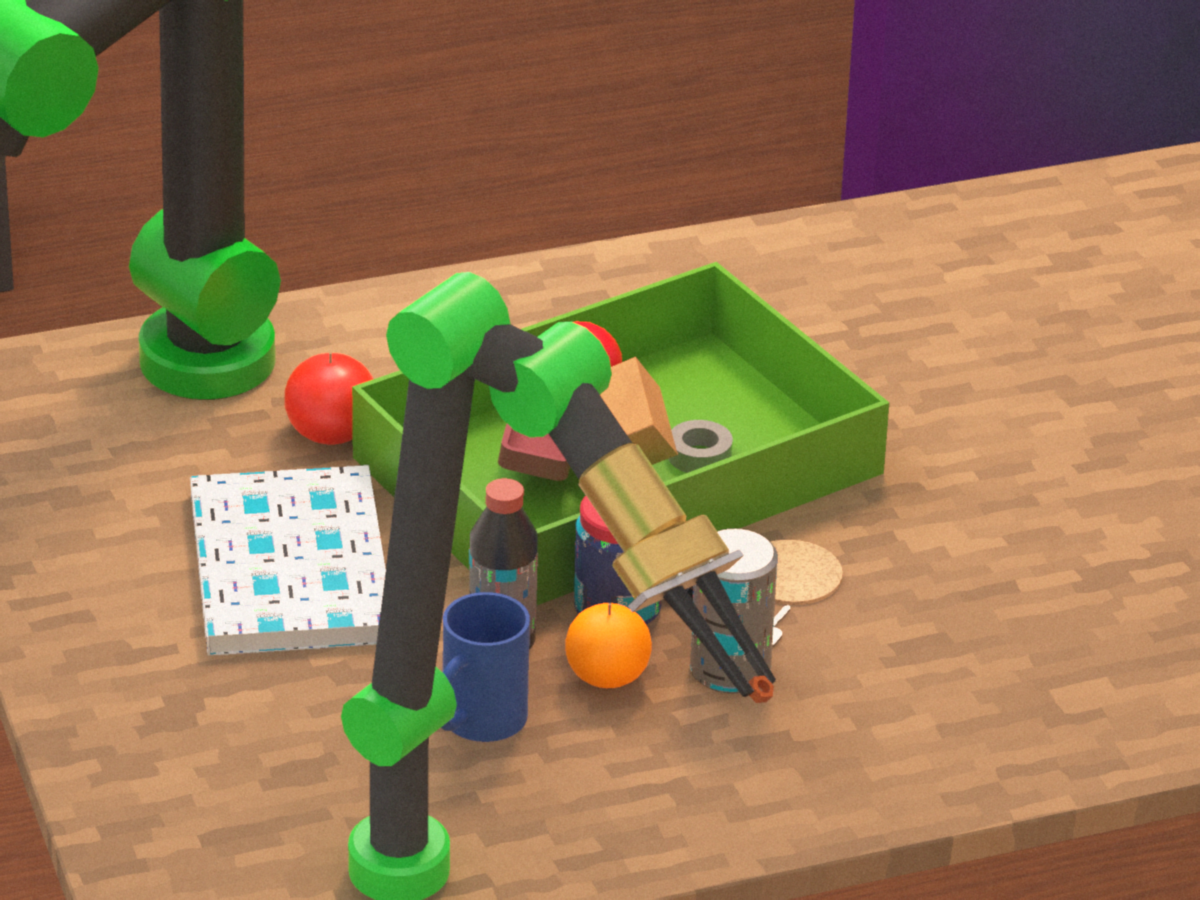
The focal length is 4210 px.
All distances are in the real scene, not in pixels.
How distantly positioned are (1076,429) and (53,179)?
2335 mm

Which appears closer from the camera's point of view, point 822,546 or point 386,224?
point 822,546

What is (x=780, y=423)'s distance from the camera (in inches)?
145.76

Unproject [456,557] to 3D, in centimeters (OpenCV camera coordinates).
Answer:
(-12.0, 9.0, 353.4)

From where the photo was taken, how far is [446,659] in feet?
10.875

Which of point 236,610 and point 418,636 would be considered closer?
point 418,636

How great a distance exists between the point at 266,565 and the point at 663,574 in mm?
716

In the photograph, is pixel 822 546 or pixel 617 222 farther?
pixel 617 222

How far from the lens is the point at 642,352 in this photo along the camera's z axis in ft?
12.397

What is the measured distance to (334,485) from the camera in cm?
358.0

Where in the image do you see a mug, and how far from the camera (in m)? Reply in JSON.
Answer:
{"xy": [487, 665], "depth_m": 3.294}

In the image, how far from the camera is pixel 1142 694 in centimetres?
340.9

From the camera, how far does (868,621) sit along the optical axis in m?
3.478

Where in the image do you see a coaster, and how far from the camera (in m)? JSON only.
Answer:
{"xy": [805, 573], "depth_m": 3.523}

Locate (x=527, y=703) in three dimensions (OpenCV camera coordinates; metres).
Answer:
(-0.058, 0.202, 3.353)

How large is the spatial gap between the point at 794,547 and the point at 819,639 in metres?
0.121

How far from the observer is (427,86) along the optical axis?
19.471ft

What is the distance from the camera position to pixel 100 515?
3571mm

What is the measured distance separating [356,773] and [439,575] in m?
0.345
